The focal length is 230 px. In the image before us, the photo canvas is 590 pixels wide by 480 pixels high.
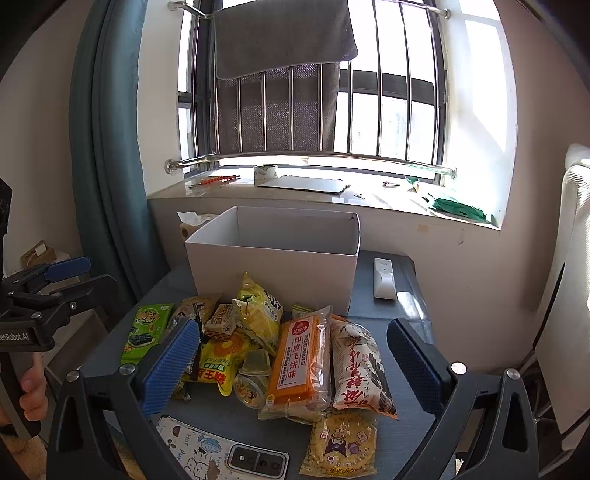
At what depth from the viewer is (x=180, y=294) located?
425 mm

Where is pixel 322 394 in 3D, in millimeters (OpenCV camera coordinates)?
(32, 138, 193)

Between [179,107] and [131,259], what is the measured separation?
73.2 cm

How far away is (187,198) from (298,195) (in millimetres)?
352

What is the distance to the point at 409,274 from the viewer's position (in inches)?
19.21

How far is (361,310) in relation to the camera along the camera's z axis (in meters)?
0.389

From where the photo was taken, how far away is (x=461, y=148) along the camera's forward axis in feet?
2.201

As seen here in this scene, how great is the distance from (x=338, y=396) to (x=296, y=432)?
0.246 feet

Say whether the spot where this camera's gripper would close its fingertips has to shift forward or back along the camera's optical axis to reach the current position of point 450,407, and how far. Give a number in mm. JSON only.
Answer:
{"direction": "back", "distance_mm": 86}

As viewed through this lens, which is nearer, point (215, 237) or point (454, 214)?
point (215, 237)

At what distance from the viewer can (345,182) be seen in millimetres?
775

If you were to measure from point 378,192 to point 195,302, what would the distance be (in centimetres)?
62.6

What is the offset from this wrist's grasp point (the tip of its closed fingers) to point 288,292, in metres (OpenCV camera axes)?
(-0.005, 0.025, 0.242)

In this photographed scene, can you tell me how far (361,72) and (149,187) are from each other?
1.002m

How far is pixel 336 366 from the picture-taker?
0.836 ft

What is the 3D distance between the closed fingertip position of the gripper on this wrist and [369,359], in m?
0.163

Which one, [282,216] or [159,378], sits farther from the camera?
[282,216]

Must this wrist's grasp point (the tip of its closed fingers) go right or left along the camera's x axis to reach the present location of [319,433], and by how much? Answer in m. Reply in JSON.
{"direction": "right", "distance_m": 0.029}

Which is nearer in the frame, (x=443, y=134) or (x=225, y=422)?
(x=225, y=422)

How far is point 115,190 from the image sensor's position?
54.4 cm

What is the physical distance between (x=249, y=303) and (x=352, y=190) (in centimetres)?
54.3

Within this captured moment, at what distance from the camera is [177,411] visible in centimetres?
21.5

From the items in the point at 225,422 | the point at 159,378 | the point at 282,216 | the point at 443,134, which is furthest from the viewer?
the point at 443,134

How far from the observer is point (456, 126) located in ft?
2.204

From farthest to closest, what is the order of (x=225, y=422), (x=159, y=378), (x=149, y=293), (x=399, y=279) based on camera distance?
1. (x=399, y=279)
2. (x=149, y=293)
3. (x=225, y=422)
4. (x=159, y=378)

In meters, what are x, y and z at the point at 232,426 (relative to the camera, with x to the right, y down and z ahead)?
(-0.069, 0.205, 0.208)

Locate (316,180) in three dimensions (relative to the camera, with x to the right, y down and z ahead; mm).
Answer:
(95, -272, 799)
